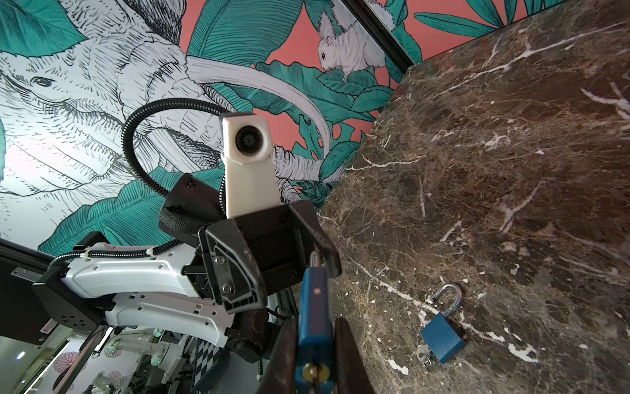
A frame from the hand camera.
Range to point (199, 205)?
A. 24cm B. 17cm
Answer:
A. 24cm
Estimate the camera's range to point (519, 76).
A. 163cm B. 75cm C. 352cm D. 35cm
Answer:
D. 35cm
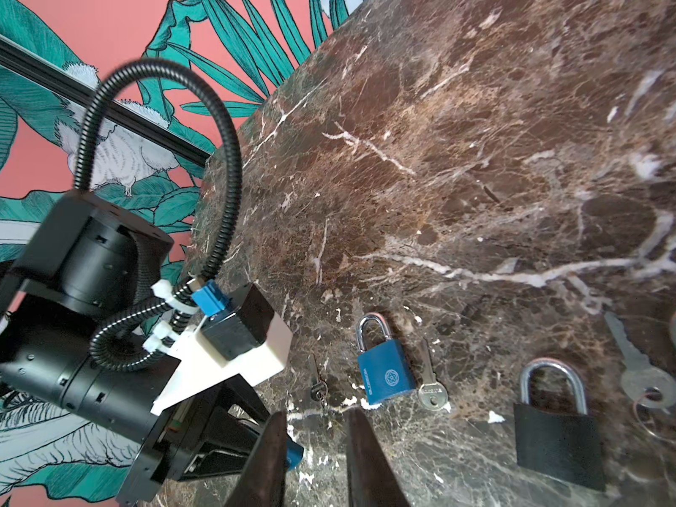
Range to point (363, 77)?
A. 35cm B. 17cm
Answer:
A. 35cm
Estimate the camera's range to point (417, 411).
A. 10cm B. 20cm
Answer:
B. 20cm
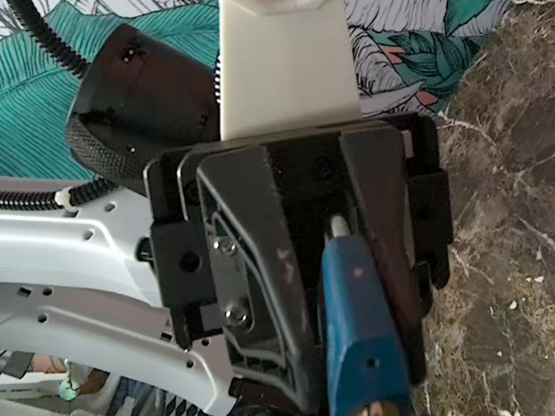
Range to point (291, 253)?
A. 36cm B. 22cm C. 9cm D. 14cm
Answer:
D. 14cm
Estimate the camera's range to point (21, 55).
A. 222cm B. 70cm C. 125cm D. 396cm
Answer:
B. 70cm
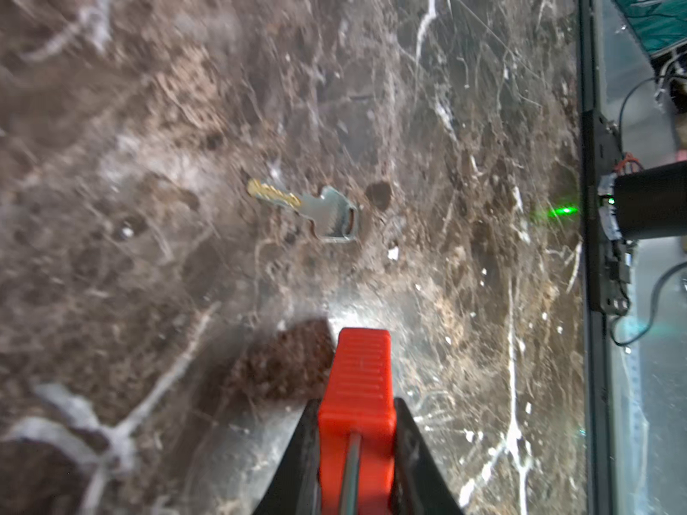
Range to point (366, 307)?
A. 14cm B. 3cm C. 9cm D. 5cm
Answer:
A. 14cm
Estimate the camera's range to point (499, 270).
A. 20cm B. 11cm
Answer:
A. 20cm
